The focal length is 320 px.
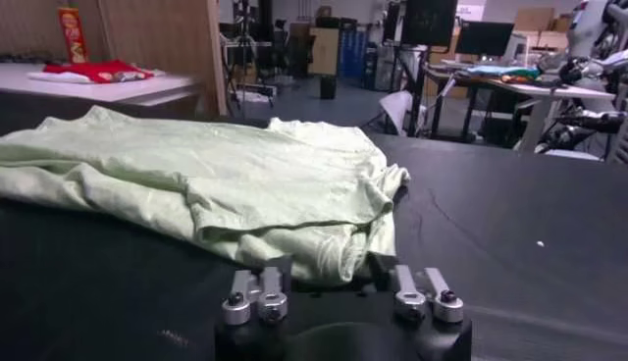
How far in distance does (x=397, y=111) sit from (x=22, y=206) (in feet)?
10.281

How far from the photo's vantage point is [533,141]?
4.763ft

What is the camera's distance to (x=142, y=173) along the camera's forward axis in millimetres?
314

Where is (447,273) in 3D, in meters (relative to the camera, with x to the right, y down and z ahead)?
(0.105, 0.069, 0.254)

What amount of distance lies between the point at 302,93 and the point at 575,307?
5456 millimetres

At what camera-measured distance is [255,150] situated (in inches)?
17.69

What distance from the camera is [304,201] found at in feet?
1.021

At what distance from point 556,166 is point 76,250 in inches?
23.92

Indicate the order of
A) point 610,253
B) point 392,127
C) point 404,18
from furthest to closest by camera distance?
point 392,127
point 404,18
point 610,253

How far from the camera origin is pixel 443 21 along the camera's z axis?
1.873 metres

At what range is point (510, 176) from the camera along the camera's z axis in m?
0.440

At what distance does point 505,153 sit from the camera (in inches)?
20.74

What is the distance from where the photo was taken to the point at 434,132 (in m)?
2.140

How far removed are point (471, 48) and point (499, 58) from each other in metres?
0.349

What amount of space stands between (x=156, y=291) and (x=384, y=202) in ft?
0.655

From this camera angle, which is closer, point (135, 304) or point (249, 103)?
point (135, 304)

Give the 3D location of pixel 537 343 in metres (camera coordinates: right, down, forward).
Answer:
(0.137, 0.098, 0.198)

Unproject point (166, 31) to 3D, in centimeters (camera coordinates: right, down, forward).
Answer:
(-67.1, -68.9, 143.5)

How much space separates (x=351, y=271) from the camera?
0.784 feet

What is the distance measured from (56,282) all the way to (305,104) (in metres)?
4.677

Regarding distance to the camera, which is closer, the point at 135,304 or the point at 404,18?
the point at 135,304

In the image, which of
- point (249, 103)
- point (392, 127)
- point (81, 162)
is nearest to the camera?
point (81, 162)

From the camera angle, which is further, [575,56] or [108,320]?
[575,56]
